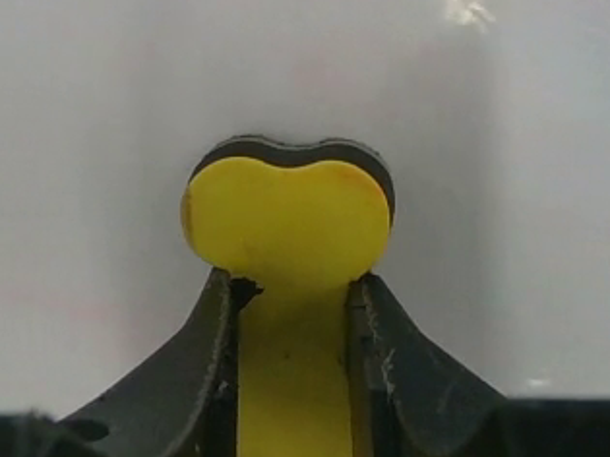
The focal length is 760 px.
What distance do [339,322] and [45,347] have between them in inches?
3.42

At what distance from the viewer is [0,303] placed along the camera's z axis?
18.9 centimetres

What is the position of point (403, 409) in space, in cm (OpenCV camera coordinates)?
(1.1, 2.0, 8.4)

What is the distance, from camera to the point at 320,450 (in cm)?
14.8

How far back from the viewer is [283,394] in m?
0.145

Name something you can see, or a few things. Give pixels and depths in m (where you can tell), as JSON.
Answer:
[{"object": "whiteboard", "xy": [578, 22]}, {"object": "yellow eraser", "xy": [287, 215], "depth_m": 0.134}]

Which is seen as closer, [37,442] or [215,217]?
[37,442]

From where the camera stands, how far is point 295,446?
0.149 metres

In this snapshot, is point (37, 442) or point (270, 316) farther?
point (270, 316)

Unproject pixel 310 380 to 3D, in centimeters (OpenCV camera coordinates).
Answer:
(0.1, 2.8, 14.4)

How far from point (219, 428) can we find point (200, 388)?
0.033ft

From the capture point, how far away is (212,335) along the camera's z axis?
0.113 meters

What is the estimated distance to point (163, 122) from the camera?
17.3cm

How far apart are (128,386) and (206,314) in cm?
3.1

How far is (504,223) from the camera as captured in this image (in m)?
0.160

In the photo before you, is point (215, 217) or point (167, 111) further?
point (167, 111)

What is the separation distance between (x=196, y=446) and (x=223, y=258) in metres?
0.063

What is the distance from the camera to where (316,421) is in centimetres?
14.7
